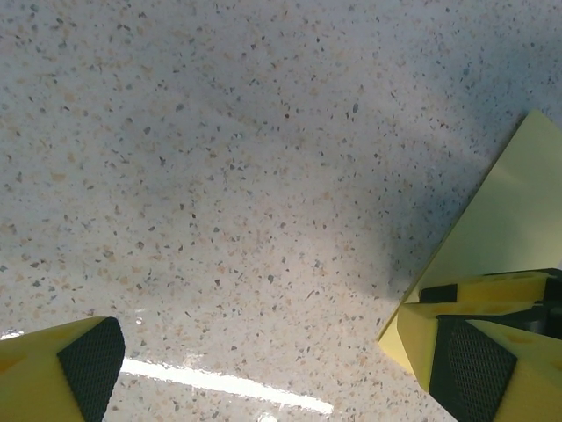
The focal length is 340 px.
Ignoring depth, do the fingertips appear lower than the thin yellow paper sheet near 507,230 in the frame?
Yes.
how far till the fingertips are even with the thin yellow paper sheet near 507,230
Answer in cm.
About 13.6 cm.
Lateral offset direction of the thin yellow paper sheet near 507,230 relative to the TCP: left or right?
I'm going with right.
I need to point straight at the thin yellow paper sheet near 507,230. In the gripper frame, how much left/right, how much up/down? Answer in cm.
The gripper should go 15.2 cm to the right and 4.5 cm down.
